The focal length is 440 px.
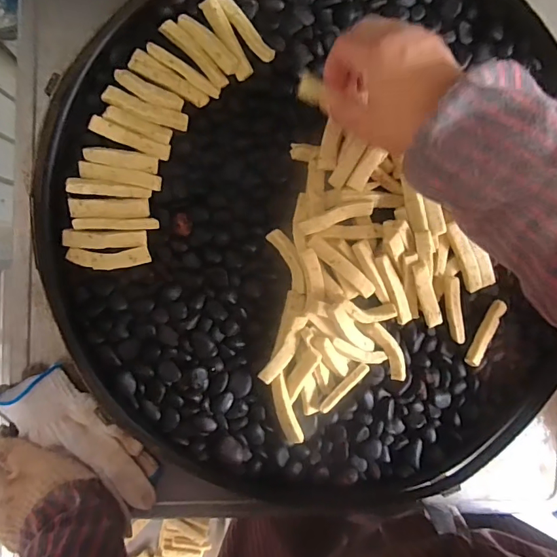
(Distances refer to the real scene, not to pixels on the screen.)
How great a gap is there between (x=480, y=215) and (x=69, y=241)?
33.8cm

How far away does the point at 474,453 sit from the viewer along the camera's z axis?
1.524ft

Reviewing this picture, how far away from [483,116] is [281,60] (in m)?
0.220

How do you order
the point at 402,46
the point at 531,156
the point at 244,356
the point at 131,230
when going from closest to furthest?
the point at 531,156, the point at 402,46, the point at 131,230, the point at 244,356

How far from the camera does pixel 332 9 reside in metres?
0.434

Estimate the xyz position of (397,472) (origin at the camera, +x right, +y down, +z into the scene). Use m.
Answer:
(0.123, 0.203, 0.463)

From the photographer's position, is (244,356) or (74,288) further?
(244,356)

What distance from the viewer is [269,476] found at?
439 millimetres

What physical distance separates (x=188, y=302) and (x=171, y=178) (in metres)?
0.120

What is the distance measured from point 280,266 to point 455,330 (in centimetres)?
18.6

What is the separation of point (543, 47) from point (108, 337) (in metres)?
0.506

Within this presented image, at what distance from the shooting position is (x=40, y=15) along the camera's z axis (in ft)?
1.416

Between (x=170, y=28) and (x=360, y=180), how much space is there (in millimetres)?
223

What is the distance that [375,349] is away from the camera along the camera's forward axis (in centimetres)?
44.4

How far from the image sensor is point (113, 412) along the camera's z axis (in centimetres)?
39.0

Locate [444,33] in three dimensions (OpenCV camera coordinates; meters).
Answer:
(0.166, -0.248, 0.461)

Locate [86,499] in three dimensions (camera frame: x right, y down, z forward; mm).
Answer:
(-178, 205, 393)

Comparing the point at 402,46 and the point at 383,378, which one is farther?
the point at 383,378

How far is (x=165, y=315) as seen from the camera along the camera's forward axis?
0.426 m

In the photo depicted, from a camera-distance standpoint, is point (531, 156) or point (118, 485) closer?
point (531, 156)

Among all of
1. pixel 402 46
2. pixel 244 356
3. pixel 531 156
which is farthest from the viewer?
pixel 244 356

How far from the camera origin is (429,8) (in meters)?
0.456

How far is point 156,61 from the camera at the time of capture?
0.397 metres
